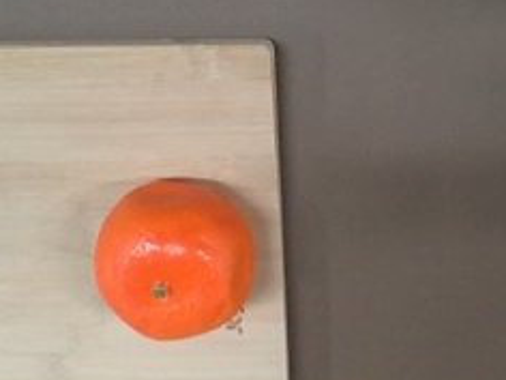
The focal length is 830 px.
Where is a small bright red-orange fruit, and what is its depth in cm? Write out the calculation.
Position in the image: (174, 256)
Opposite edges: (95, 259), (256, 259)
Size in the image = 256 - 95 = 161 px
True size ≈ 7.4 cm
Depth = focal length * true size / size in the image = 830 * 7.4 / 161 = 38.1 cm
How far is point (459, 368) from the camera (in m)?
0.476
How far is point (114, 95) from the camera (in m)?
0.395
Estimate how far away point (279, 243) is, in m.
0.430
